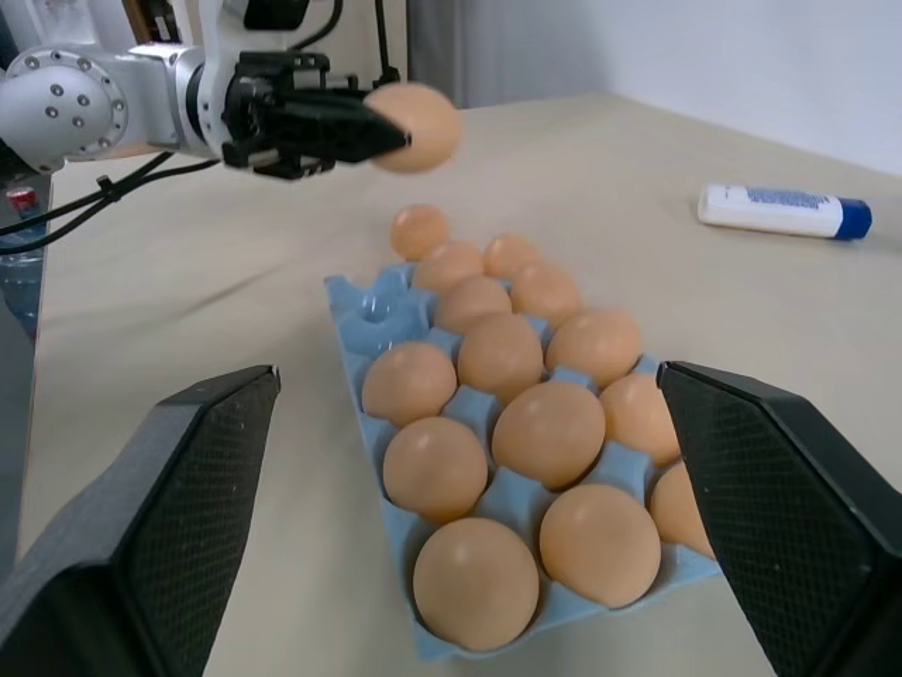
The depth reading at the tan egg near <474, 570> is 17.2 cm.
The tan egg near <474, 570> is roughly 4.1 cm across.
